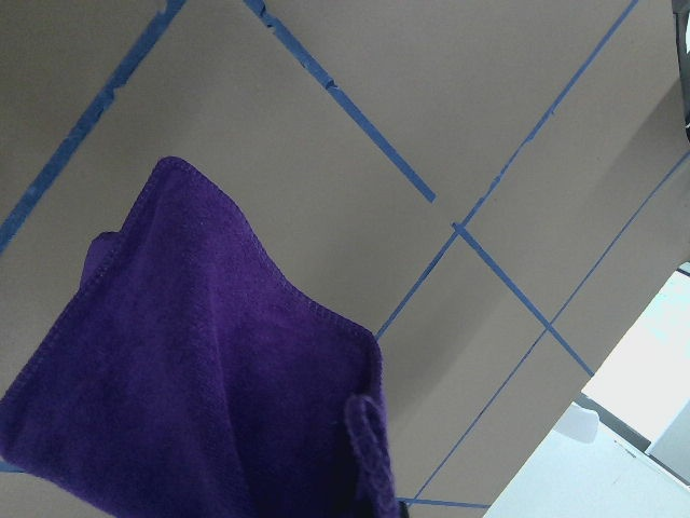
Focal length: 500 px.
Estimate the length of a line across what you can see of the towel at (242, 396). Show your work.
Physical span ~ 15.4 cm
Edge pixels: (73, 297), (393, 484)
Span in the image = sqrt((393 - 73)**2 + (484 - 297)**2) = 371 px
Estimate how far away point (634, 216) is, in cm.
89.8
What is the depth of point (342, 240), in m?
0.496
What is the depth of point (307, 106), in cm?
40.2
